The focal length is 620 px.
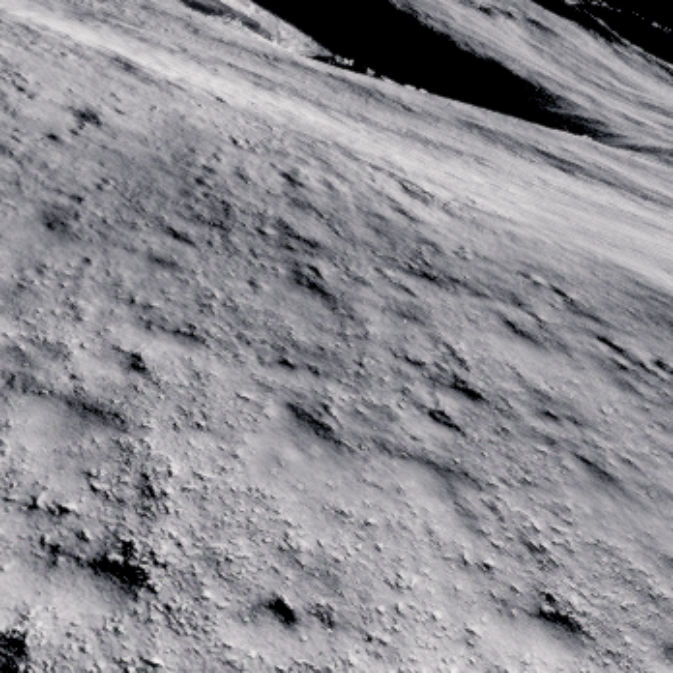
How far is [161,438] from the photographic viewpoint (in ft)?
21.7

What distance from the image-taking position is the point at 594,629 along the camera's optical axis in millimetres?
5664

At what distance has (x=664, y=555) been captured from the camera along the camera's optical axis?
6.96m

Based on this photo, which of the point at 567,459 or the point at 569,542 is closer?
the point at 569,542

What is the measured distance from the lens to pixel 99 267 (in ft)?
31.5

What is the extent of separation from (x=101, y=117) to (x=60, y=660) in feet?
47.2

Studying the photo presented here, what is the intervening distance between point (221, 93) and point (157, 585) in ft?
79.4

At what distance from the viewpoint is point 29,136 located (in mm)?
13454

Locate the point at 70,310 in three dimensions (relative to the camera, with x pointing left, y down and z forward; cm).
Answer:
(346, -28, 843)

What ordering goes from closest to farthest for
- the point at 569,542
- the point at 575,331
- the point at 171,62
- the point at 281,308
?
the point at 569,542 → the point at 281,308 → the point at 575,331 → the point at 171,62

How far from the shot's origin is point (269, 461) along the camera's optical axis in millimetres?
6723

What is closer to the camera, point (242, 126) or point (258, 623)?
point (258, 623)

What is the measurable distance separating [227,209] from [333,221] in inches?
97.0

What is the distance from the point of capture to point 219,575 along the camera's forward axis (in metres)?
5.19

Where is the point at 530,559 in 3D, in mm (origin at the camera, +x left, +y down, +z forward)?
(-2115, 2430, 6338)

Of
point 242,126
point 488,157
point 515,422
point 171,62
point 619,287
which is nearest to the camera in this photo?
point 515,422

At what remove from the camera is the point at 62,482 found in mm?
5715

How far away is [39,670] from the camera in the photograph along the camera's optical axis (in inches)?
161

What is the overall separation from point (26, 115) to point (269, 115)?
11655 millimetres

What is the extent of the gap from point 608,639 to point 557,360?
6.20 m

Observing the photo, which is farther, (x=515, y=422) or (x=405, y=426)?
(x=515, y=422)

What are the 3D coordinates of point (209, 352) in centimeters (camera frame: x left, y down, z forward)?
(167, 27, 841)

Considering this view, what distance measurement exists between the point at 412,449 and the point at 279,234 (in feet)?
21.0
